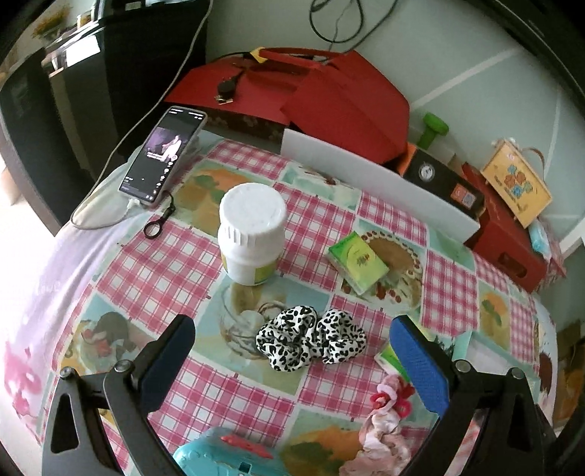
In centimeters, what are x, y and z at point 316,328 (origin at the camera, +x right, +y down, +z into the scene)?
(2.1, 7.8, 19.0)

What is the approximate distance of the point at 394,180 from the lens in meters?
0.353

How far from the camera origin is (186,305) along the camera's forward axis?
0.208m

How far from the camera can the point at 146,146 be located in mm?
275

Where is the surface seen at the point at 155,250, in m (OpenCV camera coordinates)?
(-0.158, 0.013, 0.232)

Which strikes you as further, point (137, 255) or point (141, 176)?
point (141, 176)

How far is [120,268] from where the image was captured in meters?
0.207

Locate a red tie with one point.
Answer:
[402,406]

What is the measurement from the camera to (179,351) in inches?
3.18

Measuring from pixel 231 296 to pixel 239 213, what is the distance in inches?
4.09

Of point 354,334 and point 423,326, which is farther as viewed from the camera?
point 423,326

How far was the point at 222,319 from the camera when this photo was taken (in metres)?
0.211

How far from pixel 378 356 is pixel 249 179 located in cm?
27.6

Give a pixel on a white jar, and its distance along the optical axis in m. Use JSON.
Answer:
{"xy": [251, 233], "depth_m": 0.155}

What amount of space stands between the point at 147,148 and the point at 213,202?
0.468ft

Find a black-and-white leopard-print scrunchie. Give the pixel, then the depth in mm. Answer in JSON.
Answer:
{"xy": [310, 339], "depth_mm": 188}

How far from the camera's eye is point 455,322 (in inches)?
9.80

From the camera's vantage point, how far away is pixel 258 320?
21.8cm

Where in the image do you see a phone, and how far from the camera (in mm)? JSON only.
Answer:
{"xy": [163, 153], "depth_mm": 277}

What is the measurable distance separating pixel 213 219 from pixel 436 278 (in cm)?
31.5

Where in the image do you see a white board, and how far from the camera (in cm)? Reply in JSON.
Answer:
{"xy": [379, 184], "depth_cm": 36.7}

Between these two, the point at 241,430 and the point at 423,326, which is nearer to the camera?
the point at 241,430
